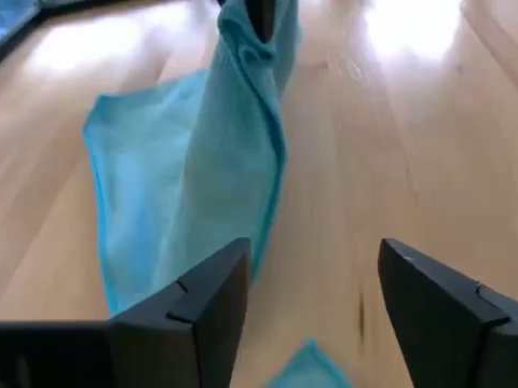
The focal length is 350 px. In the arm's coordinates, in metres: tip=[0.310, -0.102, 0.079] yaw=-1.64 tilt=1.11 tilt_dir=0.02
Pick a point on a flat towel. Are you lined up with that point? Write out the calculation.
Flat towel: pixel (310, 362)
Spot straight below the gripper: (336, 355)
Offset right in the image: about -0.014 m
Offset up in the image: about -0.002 m
Image right, in the arm's axes = (cos(yaw), sin(yaw)) = (cos(-1.64), sin(-1.64)) = (-0.069, -0.998)
Image up, in the arm's axes = (-sin(yaw), cos(yaw)) = (0.998, -0.069)
Move = offset right * image right + offset up * image up = -0.014 * (-0.069, -0.998) + (-0.002) * (0.998, -0.069) = (-0.001, 0.014) m
Target = tip + move = (0.310, -0.102) + (-0.001, 0.014) = (0.309, -0.088) m
Length of the move = sqrt((-0.001)^2 + 0.014^2) = 0.014 m
Lined up (within 0.02 m)? 0.014 < 0.02, so yes
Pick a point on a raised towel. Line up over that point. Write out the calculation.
Raised towel: pixel (245, 129)
Spot straight below the gripper: (336, 355)
Offset right in the image: about -0.030 m
Offset up in the image: about 0.076 m
Image right, in the arm's axes = (cos(yaw), sin(yaw)) = (cos(-1.64), sin(-1.64)) = (-0.069, -0.998)
Image up, in the arm's axes = (-sin(yaw), cos(yaw)) = (0.998, -0.069)
Move = offset right * image right + offset up * image up = -0.030 * (-0.069, -0.998) + 0.076 * (0.998, -0.069) = (0.078, 0.025) m
Target = tip + move = (0.310, -0.102) + (0.078, 0.025) = (0.388, -0.077) m
Length of the move = sqrt(0.078^2 + 0.025^2) = 0.082 m
Lined up before the move (within 0.02 m)? 0.082 >= 0.02, so no
